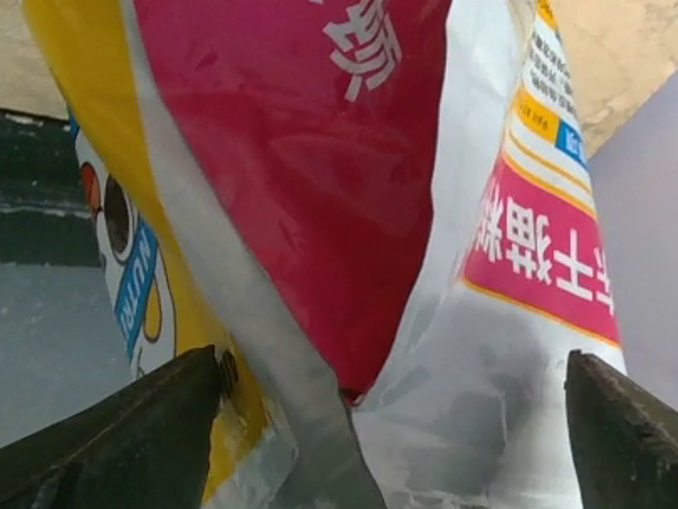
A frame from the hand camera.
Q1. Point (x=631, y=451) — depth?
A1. 9.7 cm

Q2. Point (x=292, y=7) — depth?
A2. 16.5 cm

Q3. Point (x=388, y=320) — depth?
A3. 13.7 cm

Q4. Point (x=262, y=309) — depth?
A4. 14.6 cm

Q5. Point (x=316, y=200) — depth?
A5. 14.9 cm

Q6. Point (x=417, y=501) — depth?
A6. 13.5 cm

